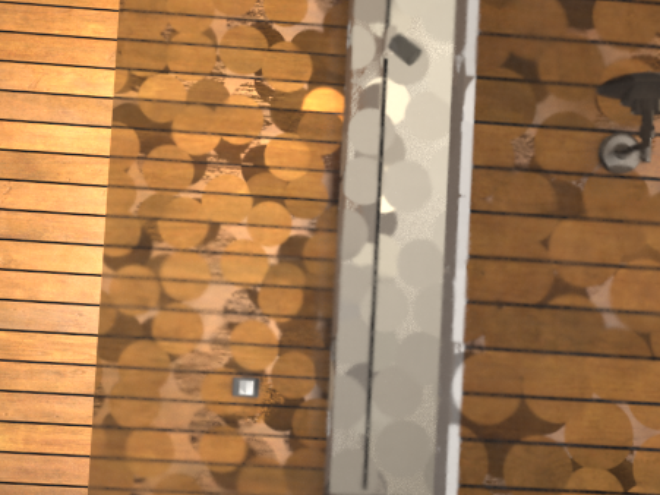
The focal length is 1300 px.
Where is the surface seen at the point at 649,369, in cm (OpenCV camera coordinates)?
(33, 13, 141)

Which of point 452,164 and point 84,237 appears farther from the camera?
point 84,237

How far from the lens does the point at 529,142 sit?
140 cm

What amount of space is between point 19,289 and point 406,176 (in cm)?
454

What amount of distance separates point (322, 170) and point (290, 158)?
1.4 inches

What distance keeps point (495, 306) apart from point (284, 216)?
0.24m

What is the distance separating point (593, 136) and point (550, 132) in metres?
0.05

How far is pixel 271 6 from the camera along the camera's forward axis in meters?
1.36

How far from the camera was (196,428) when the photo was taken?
132cm

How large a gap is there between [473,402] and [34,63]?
15.5 ft

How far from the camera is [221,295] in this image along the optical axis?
4.38 ft

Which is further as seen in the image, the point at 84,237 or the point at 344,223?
the point at 84,237

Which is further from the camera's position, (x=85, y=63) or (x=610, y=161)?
(x=85, y=63)

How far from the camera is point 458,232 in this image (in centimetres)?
138

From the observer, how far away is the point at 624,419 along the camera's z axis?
1399mm

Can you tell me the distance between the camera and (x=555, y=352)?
1.39 metres

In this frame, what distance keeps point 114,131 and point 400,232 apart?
316mm

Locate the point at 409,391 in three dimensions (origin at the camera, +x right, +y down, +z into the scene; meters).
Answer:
(0.08, 0.15, 1.36)

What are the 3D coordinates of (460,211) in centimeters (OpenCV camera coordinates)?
(14, -4, 138)

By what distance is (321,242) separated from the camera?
1.35 metres

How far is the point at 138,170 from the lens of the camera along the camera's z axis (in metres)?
1.33
